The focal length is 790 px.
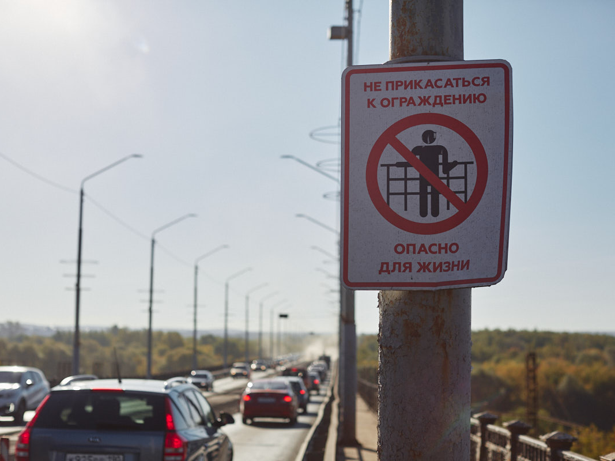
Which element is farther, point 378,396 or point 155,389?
point 155,389

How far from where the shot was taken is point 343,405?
2038 centimetres

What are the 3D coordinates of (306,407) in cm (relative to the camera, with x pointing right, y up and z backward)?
(-5, -777, -3456)

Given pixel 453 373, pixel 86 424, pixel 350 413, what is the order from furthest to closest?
pixel 350 413
pixel 86 424
pixel 453 373

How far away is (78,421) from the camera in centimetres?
735

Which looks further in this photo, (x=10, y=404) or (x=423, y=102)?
(x=10, y=404)

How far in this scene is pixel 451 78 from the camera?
252 cm

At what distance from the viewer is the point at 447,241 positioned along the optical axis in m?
2.42

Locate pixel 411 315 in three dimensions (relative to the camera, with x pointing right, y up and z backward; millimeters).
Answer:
(322, -264, -2440)

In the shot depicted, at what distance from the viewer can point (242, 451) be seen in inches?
703

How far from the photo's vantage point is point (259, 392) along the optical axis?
26473mm

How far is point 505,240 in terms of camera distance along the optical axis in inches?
95.6

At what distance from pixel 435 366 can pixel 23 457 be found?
5795 mm

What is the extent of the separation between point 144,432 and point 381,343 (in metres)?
5.27

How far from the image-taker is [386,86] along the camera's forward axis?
2.55 metres

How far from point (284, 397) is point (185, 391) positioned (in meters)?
18.1

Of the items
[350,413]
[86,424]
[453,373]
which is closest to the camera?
[453,373]

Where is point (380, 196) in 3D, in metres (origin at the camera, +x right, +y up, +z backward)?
(0.23, 0.10, -2.44)

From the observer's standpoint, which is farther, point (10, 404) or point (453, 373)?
point (10, 404)

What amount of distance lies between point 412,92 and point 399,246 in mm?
501

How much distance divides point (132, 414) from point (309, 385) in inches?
1683

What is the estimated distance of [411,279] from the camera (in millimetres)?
2428

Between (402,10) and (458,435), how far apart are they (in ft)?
4.54
